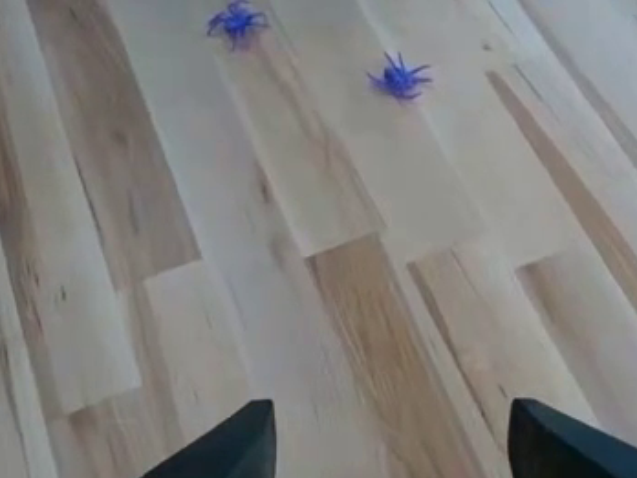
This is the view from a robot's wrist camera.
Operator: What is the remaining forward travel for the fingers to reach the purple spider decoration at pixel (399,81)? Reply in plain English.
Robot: Along the tool axis, the purple spider decoration at pixel (399,81) sits beyond the tool tip by 25.3cm.
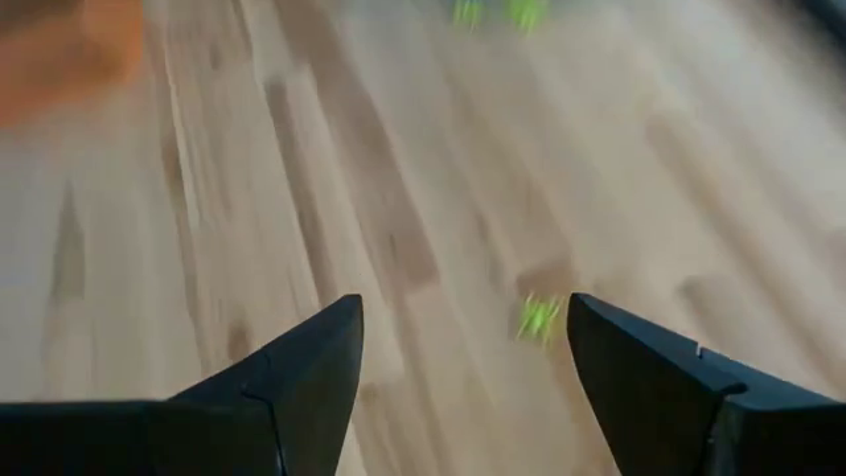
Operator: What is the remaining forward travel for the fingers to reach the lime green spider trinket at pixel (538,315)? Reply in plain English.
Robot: Along the tool axis, the lime green spider trinket at pixel (538,315) sits beyond the tool tip by 14.7cm.
